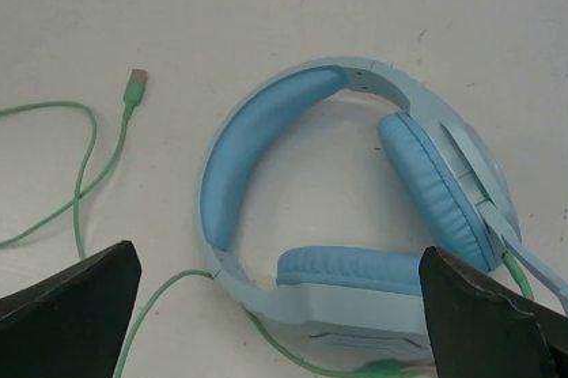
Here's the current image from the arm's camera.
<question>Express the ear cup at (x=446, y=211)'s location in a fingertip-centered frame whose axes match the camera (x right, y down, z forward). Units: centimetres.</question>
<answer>(8.8, -1.0, 14.8)</answer>
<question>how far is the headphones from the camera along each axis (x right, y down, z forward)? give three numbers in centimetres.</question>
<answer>(2.4, 5.1, 27.9)</answer>
